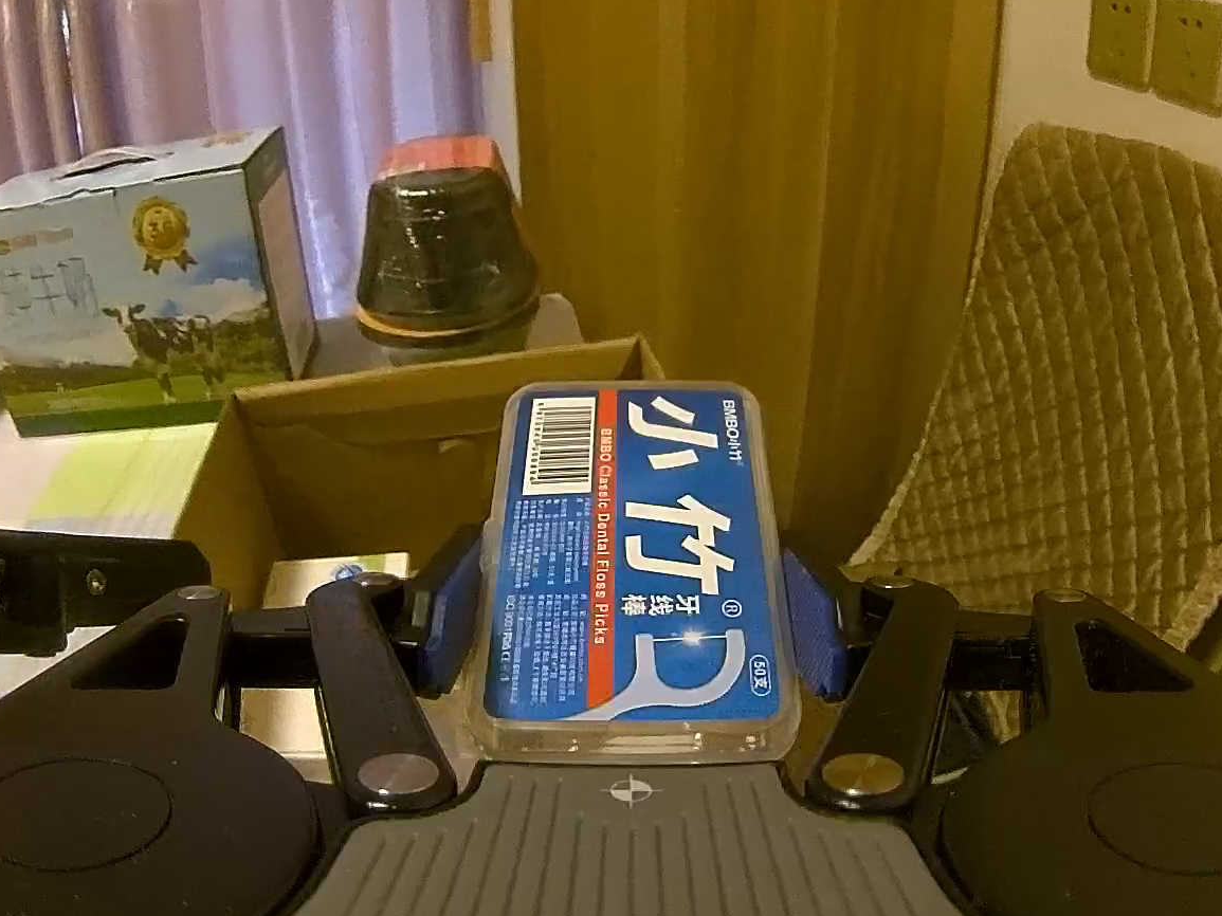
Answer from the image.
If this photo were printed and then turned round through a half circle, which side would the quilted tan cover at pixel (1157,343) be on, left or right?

left

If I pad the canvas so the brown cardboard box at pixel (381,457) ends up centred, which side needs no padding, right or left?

right

